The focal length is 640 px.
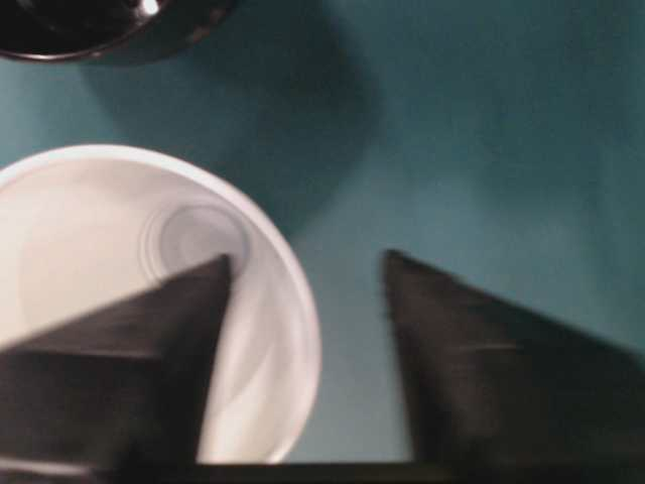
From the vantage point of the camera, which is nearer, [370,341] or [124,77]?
[124,77]

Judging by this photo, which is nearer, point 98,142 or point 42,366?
point 42,366

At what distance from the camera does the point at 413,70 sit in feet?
0.608

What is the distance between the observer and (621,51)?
0.184 m

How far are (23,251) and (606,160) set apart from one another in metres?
0.164

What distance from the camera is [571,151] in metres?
0.192

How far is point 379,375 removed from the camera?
212mm

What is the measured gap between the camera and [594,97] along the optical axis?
0.187m

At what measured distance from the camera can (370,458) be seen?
0.724ft

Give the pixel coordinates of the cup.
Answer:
(90,242)

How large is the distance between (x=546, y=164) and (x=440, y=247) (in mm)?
41

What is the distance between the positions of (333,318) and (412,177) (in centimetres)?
5.2

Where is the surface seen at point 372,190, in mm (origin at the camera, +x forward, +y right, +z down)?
(195, 11, -25)

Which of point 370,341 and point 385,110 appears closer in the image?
point 385,110

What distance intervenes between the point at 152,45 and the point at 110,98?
0.163ft

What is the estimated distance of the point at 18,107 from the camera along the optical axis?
190 mm

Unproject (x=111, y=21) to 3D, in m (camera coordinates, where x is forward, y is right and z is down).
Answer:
(0.177, -0.063, -0.071)

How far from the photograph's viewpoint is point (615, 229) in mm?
199
